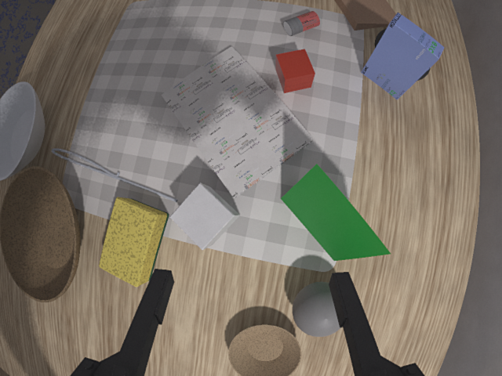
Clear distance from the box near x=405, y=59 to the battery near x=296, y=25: 92mm
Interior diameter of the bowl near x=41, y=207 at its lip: 202mm
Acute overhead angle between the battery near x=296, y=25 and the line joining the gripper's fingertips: 29°
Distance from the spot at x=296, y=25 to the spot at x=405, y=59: 162mm
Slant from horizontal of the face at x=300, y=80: 89°
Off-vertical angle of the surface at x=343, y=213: 18°
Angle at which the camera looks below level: 83°
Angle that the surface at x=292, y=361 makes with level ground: 51°
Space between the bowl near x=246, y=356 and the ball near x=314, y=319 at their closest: 15mm
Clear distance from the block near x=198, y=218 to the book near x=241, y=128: 11mm
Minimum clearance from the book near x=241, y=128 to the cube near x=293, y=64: 12mm
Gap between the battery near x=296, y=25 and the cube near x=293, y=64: 48mm
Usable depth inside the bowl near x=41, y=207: 46mm
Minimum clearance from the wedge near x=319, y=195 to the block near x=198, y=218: 54mm
